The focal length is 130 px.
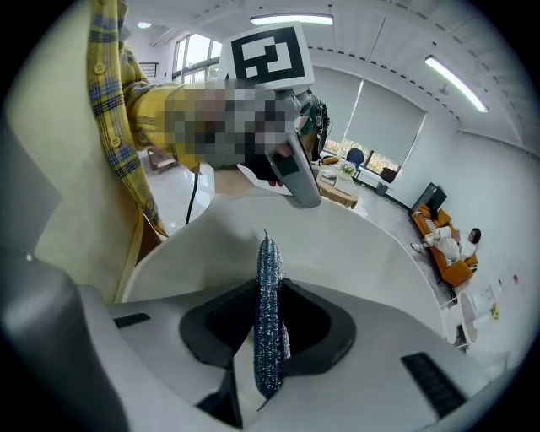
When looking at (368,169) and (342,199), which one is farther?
(368,169)

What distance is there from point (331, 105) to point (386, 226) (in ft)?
9.545

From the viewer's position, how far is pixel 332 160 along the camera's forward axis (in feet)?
8.677

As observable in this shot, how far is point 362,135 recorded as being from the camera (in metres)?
2.358

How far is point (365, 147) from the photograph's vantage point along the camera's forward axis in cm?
246.8

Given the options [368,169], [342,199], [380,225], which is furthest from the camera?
[368,169]

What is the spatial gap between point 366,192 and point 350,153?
3.408ft

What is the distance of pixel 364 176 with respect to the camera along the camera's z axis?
2.685m

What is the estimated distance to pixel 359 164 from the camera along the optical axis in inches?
101.78

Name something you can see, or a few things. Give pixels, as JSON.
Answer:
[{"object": "scrubber", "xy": [269, 313]}]

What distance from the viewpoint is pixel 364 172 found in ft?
8.573

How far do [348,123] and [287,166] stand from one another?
11.814 feet

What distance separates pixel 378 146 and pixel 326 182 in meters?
2.606

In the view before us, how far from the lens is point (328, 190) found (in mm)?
1184

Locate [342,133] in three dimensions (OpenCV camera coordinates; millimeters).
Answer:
(1746, -2041, 2575)

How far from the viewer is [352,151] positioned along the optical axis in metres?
2.597

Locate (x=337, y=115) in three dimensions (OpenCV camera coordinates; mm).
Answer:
(1571, -2421, 2363)

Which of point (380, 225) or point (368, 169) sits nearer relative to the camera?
point (380, 225)
